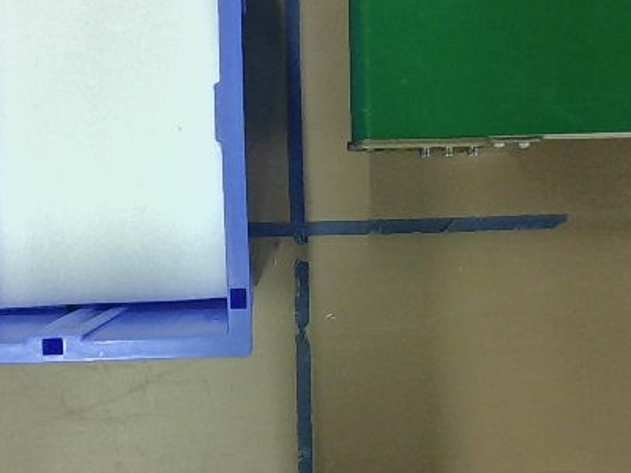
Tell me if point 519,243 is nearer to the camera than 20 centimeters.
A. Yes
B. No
B.
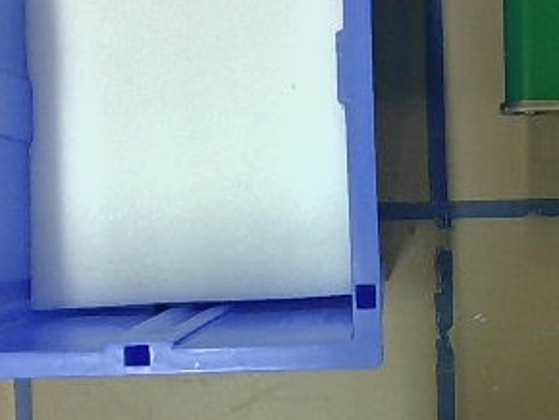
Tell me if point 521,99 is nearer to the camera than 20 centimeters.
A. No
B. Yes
A.
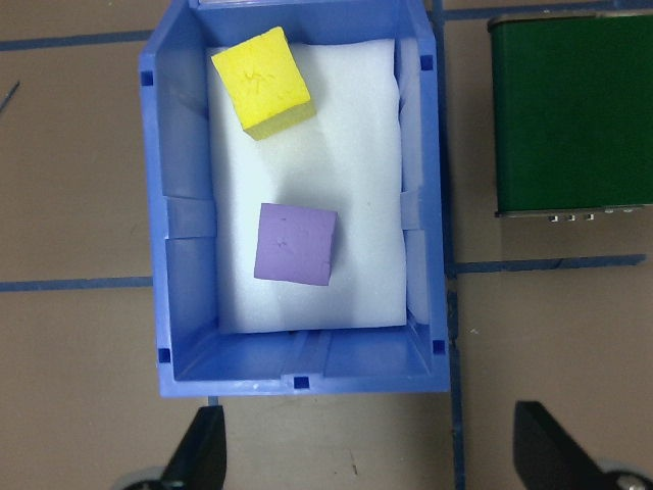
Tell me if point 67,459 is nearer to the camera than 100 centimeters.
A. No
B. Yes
B.
